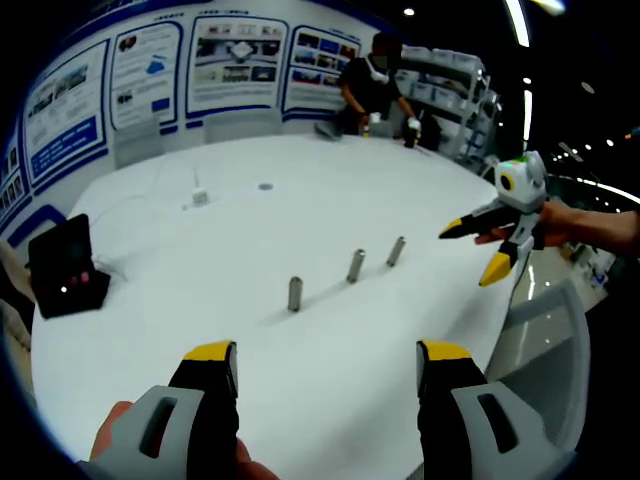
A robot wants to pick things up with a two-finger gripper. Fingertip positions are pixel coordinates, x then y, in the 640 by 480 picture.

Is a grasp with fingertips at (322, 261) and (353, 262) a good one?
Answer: No

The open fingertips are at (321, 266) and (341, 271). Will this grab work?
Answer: No

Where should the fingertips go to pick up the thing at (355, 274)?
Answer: [[341, 268], [368, 266]]

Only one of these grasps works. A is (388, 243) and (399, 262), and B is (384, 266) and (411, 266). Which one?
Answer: A

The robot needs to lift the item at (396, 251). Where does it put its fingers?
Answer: [[384, 245], [406, 259]]

